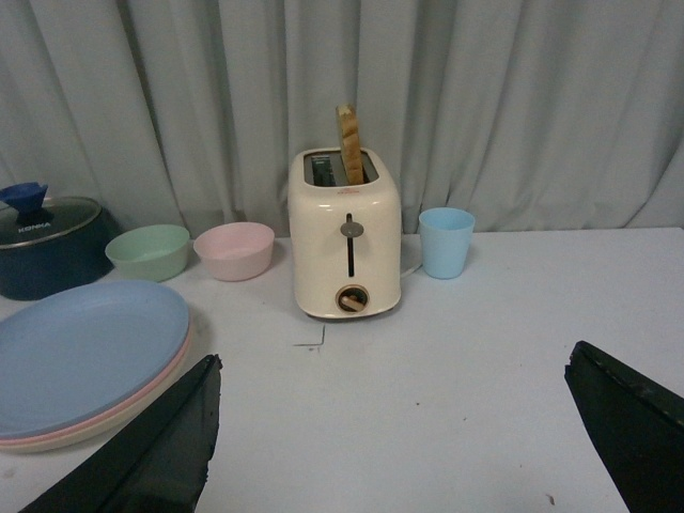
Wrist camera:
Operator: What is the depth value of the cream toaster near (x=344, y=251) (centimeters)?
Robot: ~47.0cm
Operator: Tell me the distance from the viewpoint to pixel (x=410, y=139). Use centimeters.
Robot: ~63.1cm
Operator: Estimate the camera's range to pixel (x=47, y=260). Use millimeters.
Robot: ~570mm
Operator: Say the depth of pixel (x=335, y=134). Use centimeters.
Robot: ~62.7cm
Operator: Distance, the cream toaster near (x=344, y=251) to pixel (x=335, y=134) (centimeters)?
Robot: ~23.7cm
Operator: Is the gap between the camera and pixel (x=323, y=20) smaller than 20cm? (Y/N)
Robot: N
